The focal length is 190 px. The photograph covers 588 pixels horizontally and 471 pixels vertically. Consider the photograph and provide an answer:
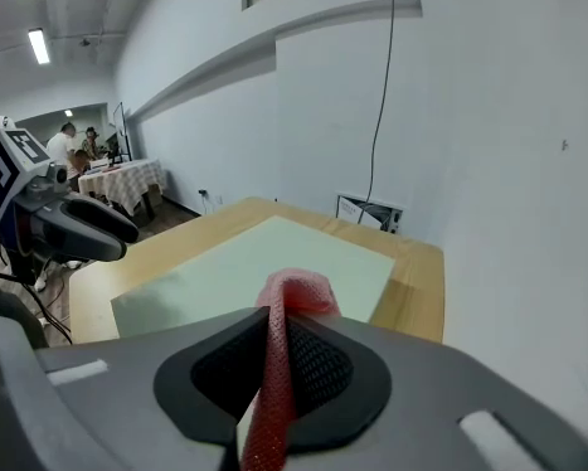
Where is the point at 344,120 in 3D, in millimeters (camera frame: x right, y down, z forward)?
(215, -464, 683)

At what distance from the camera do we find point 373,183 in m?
0.75

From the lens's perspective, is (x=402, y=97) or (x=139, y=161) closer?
(x=402, y=97)

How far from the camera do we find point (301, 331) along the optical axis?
0.285 ft

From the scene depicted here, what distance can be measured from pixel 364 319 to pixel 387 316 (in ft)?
0.31

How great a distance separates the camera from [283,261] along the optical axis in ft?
0.89

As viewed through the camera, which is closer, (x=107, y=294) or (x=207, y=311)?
(x=207, y=311)

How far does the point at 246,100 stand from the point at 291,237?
44.84 inches

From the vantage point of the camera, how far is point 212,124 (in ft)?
4.18

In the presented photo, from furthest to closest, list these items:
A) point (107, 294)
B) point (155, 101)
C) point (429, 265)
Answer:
point (155, 101) > point (429, 265) > point (107, 294)

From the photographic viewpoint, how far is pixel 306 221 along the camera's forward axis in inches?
20.21

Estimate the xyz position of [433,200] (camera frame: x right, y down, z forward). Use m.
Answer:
(0.502, -0.111, 0.598)

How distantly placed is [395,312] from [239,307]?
220 mm

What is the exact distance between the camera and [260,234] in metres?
0.33

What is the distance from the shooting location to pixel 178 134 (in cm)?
161.9

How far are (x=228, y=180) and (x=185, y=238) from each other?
3.784ft

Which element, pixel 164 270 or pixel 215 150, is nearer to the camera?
pixel 164 270

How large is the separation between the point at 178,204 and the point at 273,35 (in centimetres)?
236.3

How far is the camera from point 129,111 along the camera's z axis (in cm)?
204.9

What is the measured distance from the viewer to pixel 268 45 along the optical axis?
0.73 m

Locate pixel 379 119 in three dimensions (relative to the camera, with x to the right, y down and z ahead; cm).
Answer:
(31.0, -39.9, 56.8)

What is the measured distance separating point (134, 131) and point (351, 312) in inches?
163.76

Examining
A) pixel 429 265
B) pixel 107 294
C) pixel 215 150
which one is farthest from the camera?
pixel 215 150
